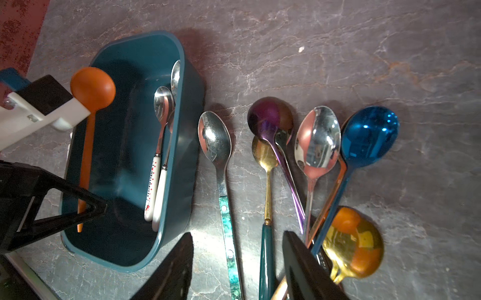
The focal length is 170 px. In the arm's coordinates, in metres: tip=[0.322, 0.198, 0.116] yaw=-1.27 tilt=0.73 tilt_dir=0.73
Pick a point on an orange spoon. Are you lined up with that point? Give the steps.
Orange spoon: at (93, 88)
Spot straight below the gripper: (269, 213)
Gap right in the picture ~ -0.193 m
Gap up in the picture ~ 0.134 m
Picture right, in the arm's axes = (cos(yaw), sin(yaw)) = (cos(-1.27), sin(-1.27)) = (0.296, -0.955)
Picture up, in the arm's axes = (-sin(yaw), cos(yaw)) = (0.955, 0.296)
Move = gap right * picture right + gap up * picture up = -0.193 * (0.296, -0.955) + 0.134 * (0.955, 0.296) = (0.071, 0.224) m
Goal = tip + move = (0.322, 0.198) + (0.071, 0.224) = (0.393, 0.422) m
Distance to move = sqrt(0.071**2 + 0.224**2) = 0.235 m
Lined up (within 0.02 m)? 0.235 >= 0.02, so no
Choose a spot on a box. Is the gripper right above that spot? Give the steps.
Box: at (187, 155)
Spot straight below the gripper: (269, 213)
Gap right in the picture ~ -0.089 m
Gap up in the picture ~ 0.059 m
Picture right, in the arm's axes = (cos(yaw), sin(yaw)) = (cos(-1.27), sin(-1.27)) = (0.296, -0.955)
Picture up, in the arm's axes = (-sin(yaw), cos(yaw)) = (0.955, 0.296)
Move = gap right * picture right + gap up * picture up = -0.089 * (0.296, -0.955) + 0.059 * (0.955, 0.296) = (0.030, 0.102) m
Goal = tip + move = (0.322, 0.198) + (0.030, 0.102) = (0.352, 0.300) m
Distance to move = sqrt(0.030**2 + 0.102**2) = 0.106 m
Lined up (within 0.02 m)? 0.106 >= 0.02, so no
